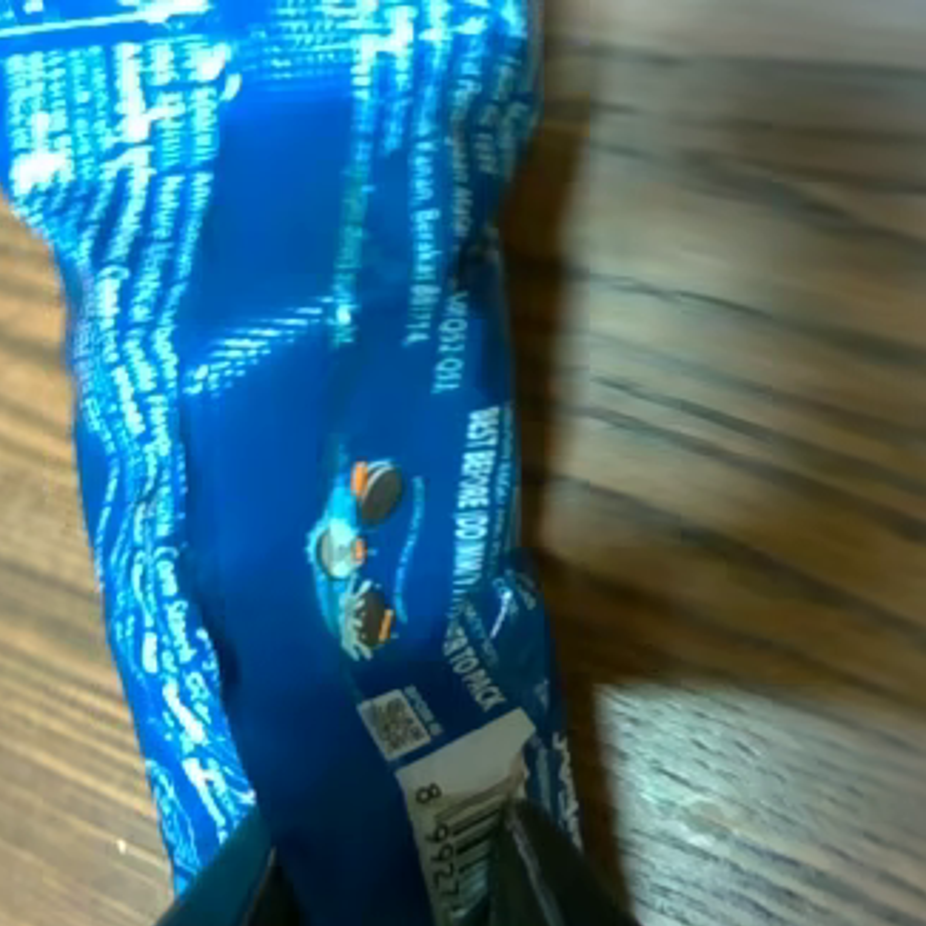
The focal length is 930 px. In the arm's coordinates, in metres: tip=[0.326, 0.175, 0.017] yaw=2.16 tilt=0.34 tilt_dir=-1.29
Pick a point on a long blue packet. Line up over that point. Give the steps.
Long blue packet: at (252, 152)
Going straight down, the gripper lands at: (396, 847)
Offset right in the image ≈ -0.014 m
Offset up in the image ≈ 0.067 m
Image right, in the arm's axes = (cos(yaw), sin(yaw)) = (cos(2.16), sin(2.16)) = (-0.556, 0.831)
Image up, in the arm's axes = (-sin(yaw), cos(yaw)) = (-0.831, -0.556)
Move = offset right × image right + offset up × image up = -0.014 × (-0.556, 0.831) + 0.067 × (-0.831, -0.556) = (-0.048, -0.049) m
Goal = tip + move = (0.326, 0.175) + (-0.048, -0.049) = (0.278, 0.126) m
Length of the move = √((-0.048)² + (-0.049)²) = 0.069 m
Already lined up (within 0.02 m)? 0.069 ≥ 0.02, so no
